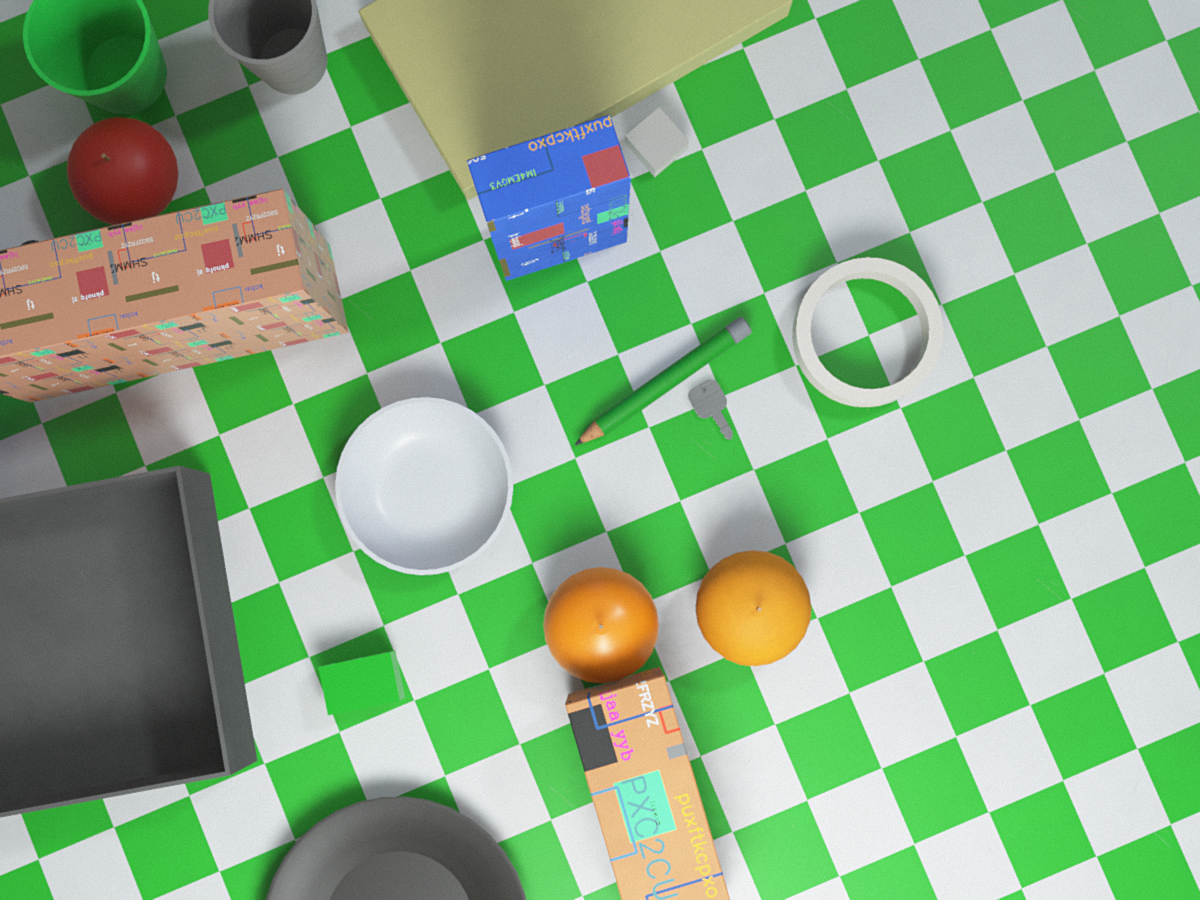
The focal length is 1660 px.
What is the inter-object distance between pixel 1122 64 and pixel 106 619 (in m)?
0.758

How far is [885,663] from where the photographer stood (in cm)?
106.9

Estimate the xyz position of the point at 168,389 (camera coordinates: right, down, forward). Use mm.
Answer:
(-282, -40, 1085)

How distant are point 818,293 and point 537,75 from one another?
0.229 meters

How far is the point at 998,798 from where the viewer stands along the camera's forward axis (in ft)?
3.487

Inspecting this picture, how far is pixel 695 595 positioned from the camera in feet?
3.521

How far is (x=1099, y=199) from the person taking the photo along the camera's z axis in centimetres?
109.2

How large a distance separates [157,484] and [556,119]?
34.6 cm

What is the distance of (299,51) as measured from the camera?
3.301 feet

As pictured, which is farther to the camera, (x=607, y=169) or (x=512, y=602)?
(x=512, y=602)

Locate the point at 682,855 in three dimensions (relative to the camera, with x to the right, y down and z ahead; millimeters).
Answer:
(48, 237, 972)

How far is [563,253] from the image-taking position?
1.060 m

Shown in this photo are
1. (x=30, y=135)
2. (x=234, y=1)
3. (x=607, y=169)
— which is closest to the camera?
(x=607, y=169)

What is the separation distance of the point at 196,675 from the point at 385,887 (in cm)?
18.2

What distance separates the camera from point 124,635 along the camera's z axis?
3.510 feet

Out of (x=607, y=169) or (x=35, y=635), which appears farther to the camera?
(x=35, y=635)

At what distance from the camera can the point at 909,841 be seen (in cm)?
106.1
